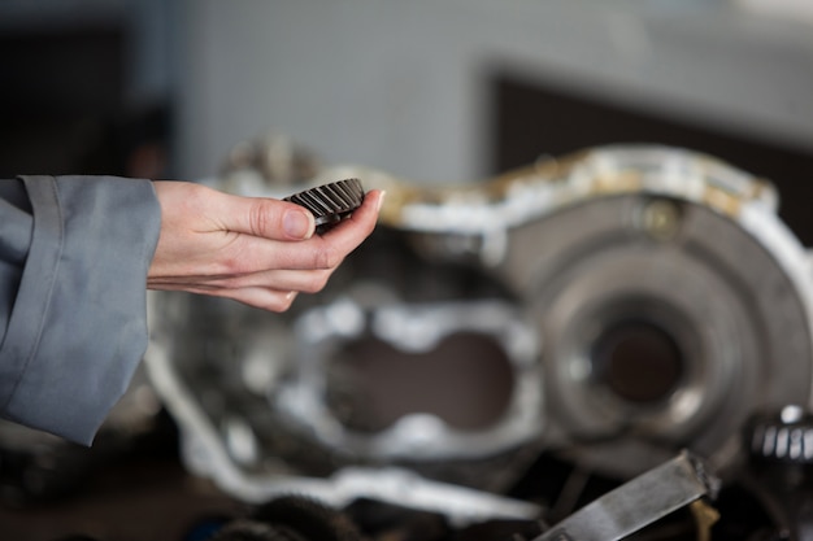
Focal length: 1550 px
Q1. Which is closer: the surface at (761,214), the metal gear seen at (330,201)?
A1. metal gear seen at (330,201)

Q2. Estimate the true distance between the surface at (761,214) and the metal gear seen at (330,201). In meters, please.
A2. 0.604

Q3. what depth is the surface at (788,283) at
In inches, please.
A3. 57.9

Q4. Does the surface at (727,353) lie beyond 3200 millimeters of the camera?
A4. no

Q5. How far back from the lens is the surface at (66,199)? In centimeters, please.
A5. 99.2

